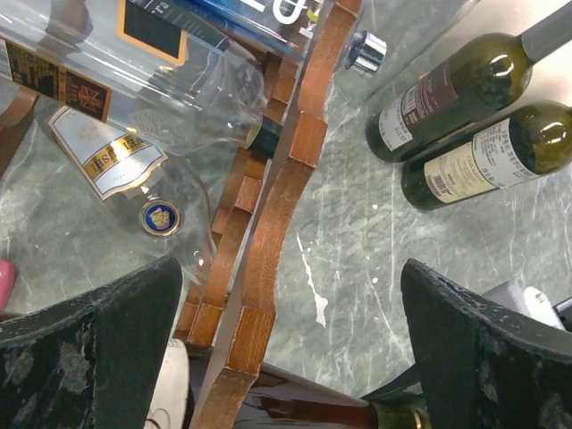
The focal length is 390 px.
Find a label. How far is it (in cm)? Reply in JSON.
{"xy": [21, 66], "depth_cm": 22.4}
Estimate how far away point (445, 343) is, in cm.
10.1
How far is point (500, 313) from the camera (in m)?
0.09
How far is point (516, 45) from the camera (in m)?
0.34
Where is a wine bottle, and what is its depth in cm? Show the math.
Position in the image: (475, 84)
Opposite edges: (476, 38), (516, 99)
Size in the image = √((516 - 476)² + (99 - 38)²) = 73 px
Actual size ≈ 6.9 cm
Distance from the camera = focal length × actual size / size in the image = 390 × 6.9 / 73 = 36.9 cm
